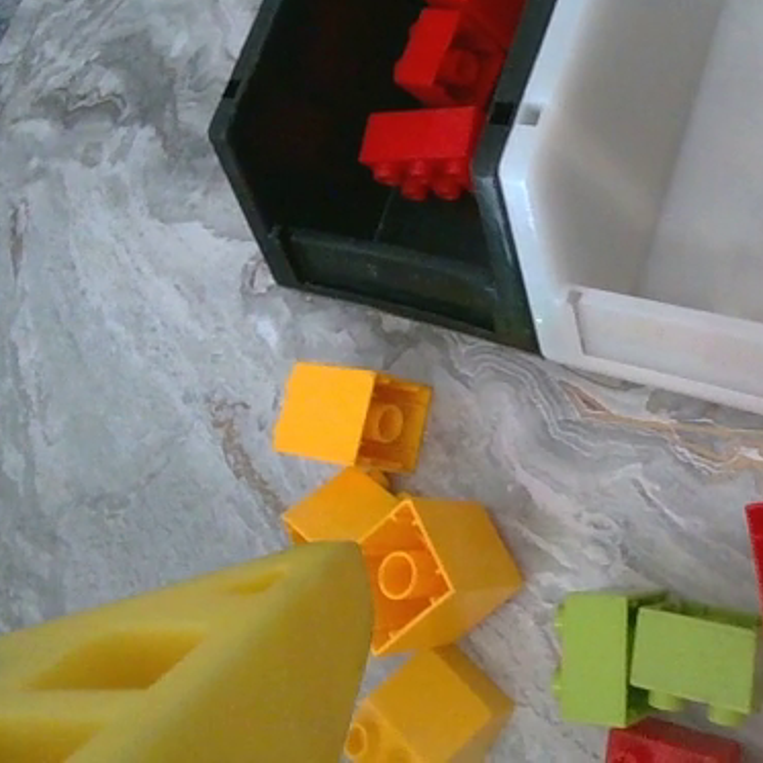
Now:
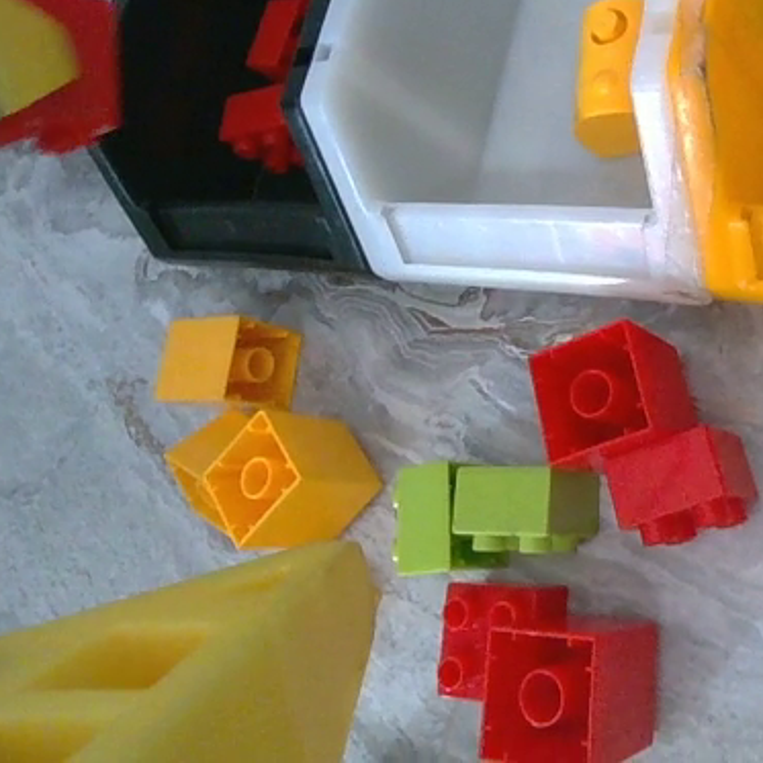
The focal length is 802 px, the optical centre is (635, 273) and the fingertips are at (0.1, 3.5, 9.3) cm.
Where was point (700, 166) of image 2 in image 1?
out of view
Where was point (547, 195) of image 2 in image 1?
[740, 284]
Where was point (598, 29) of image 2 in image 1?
out of view
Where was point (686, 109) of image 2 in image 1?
out of view
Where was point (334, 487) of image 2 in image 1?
[480, 594]
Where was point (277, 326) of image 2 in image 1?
[407, 378]
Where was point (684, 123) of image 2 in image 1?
out of view
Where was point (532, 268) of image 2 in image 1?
[745, 390]
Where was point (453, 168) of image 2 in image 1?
[630, 236]
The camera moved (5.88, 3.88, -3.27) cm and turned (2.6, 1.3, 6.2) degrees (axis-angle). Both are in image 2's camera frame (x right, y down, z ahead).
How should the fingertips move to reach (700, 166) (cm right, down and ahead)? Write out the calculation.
Match in image 1: out of view, so can't triangulate
Estimated depth ~ 19.6 cm
Right of the camera = (x - centre x) * depth / focal length = (700 - 635) * 19.6 / 802 = 1.6 cm
Down from the camera = (y - centre y) * depth / focal length = (166 - 273) * 19.6 / 802 = -2.6 cm
Offset = (right, down, depth) - fingertips = (1.6, -2.6, 19.6) - (0.1, 3.5, 9.3) = (1.5, -6.1, 10.3) cm
Would the fingertips close on that exact spot? no
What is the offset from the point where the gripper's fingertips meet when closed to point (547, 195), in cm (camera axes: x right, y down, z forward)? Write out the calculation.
Match in image 1: (740, 284)
Lens distortion: small
With the camera's turn undone = (740, 284) rotated by (-2.6, -1.3, -6.2) degrees = (724, 310)
Parallax in x = 724 - 547 = 177 px
Pixels from centre = 724 - 635 = 89 px
Depth = (focal length * move right - pixels from centre * move ahead) / parallax = (802 * 5.88 - 89 * (-3.27)) / 177 = (4715.76 - (-291.03)) / 177 = 5006.79 / 177 = 28.3 cm
Right of the camera = (x - centre x) * depth / focal length = (547 - 635) * 28.3 / 802 = -3.1 cm
Down from the camera = (y - centre y) * depth / focal length = (195 - 273) * 28.3 / 802 = -2.8 cm
Offset = (right, down, depth) - fingertips = (-3.1, -2.8, 28.3) - (0.1, 3.5, 9.3) = (-3.2, -6.3, 19.0) cm
Would the fingertips close on that exact spot? no
